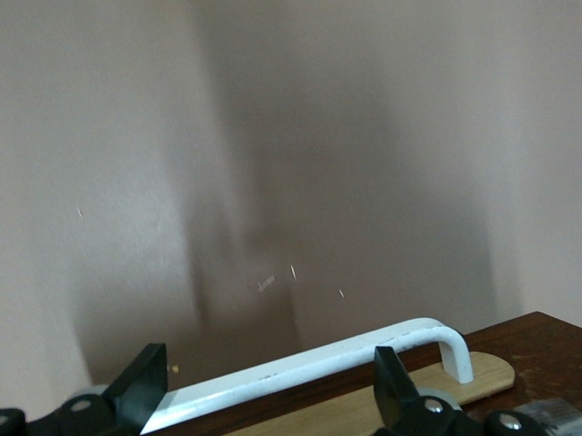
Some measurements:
* **the surface at (60, 168) depth (from camera):** 25 cm
* **the handle at (327, 363) distance to camera:** 16 cm
* **the surface at (216, 397) z distance from camera:** 15 cm
* **the surface at (152, 88) depth (from camera):** 26 cm
* **farther object (the surface at (399, 416) | the surface at (444, 165)):** the surface at (444, 165)
* **camera-to-surface at (67, 23) distance:** 25 cm
* **the surface at (425, 170) depth:** 31 cm
